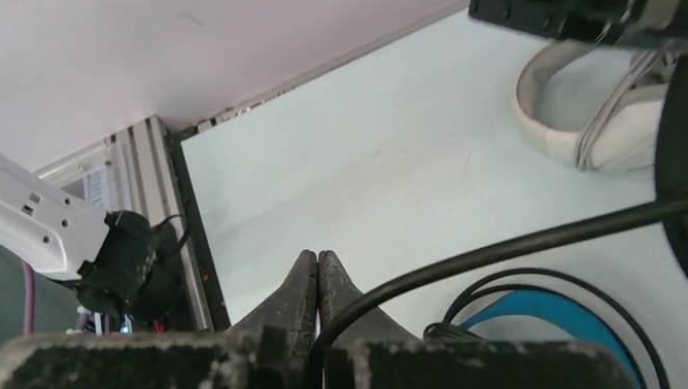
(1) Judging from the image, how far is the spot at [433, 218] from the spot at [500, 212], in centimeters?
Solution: 6.9 cm
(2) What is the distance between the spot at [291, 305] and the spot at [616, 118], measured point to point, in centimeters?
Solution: 42.5 cm
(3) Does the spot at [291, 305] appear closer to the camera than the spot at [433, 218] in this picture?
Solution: yes
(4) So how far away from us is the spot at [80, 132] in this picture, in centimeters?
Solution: 64.6 cm
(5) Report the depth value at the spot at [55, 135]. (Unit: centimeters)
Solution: 63.2 cm
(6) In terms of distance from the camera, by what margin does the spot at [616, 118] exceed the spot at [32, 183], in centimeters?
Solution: 9.2 cm
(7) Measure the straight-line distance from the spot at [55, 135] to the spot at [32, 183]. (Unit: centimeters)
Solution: 36.9 cm
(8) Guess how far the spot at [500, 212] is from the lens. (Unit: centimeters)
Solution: 47.7 cm
